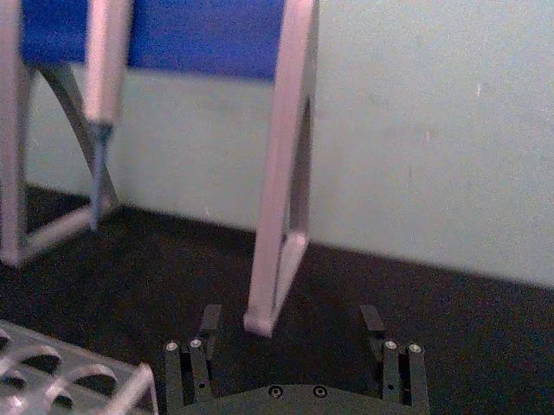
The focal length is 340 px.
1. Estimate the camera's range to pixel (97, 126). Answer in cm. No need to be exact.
~28 centimetres
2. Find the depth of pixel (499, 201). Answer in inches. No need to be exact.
~15 inches
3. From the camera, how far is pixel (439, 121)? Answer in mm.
~357 millimetres
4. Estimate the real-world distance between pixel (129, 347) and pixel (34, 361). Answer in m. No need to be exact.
~0.07 metres
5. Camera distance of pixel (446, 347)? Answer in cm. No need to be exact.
~29 centimetres
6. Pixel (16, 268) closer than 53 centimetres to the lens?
yes
